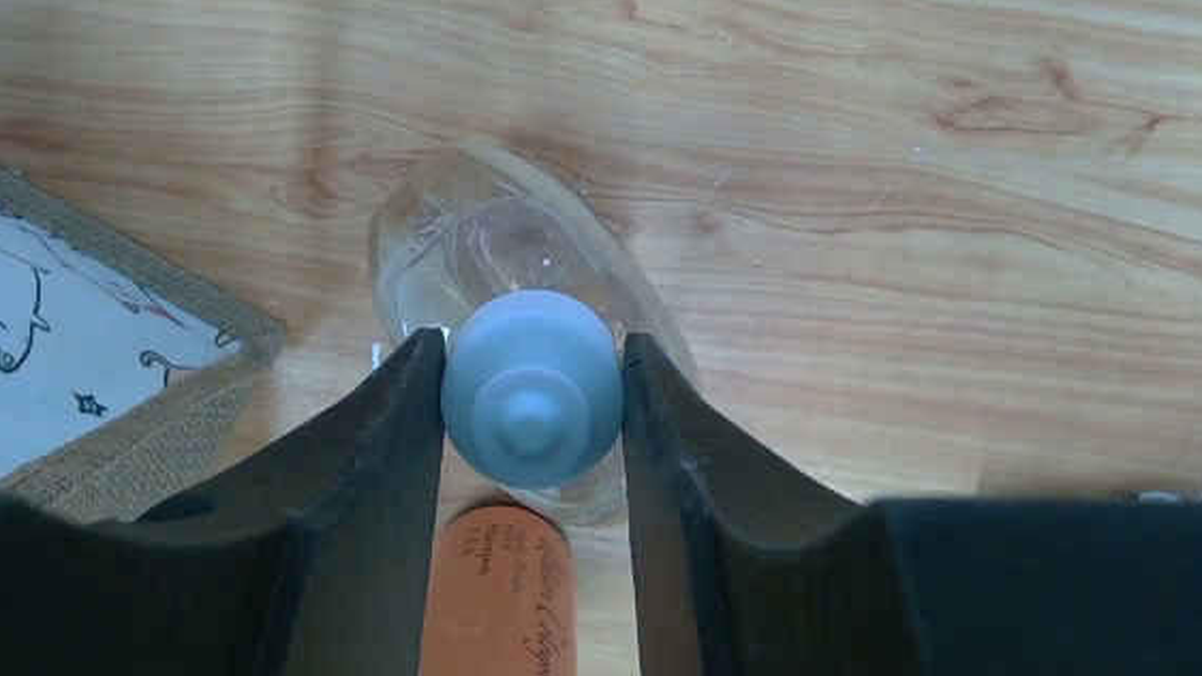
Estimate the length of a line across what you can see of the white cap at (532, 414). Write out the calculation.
Physical size ≈ 3.1 cm
Opposite edges: (532, 292), (532, 488)
Apparent size = 488 − 292 = 196 px
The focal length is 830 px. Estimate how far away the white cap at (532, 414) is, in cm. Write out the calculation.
Depth = focal length × physical size / apparent size = 830 × 3.1 / 196 = 13.1 cm
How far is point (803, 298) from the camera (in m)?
0.313
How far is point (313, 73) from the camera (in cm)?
30.2
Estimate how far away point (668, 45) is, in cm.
30.2
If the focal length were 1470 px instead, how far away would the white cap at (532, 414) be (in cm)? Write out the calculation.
Depth = focal length × physical size / apparent size = 1470 × 3.1 / 196 = 23.2 cm
